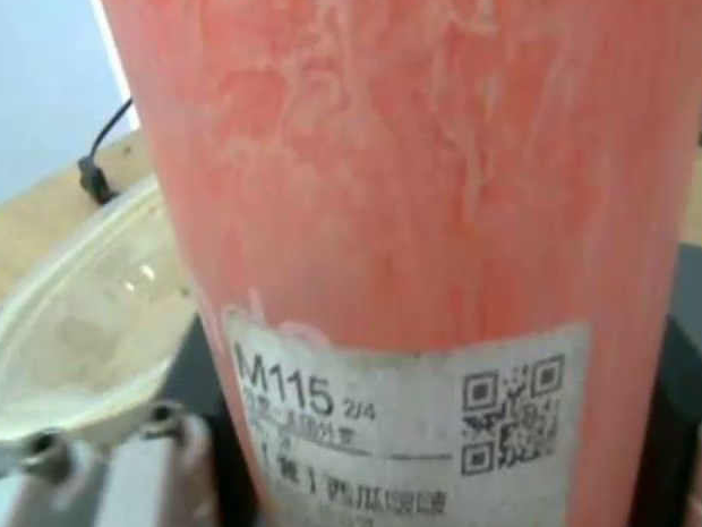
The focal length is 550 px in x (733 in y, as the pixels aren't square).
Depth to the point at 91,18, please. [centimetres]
I'd estimate 107.3 cm.
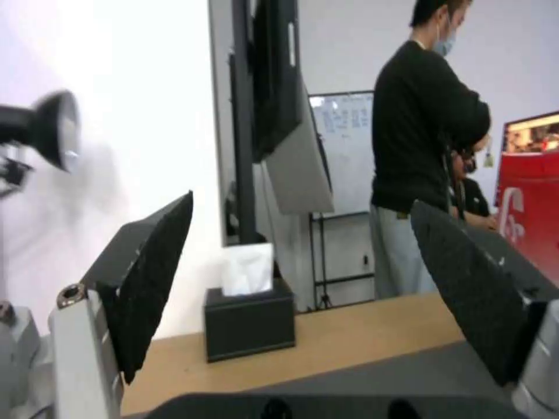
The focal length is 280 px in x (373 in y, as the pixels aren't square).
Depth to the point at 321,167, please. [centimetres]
I'd estimate 182.8 cm.
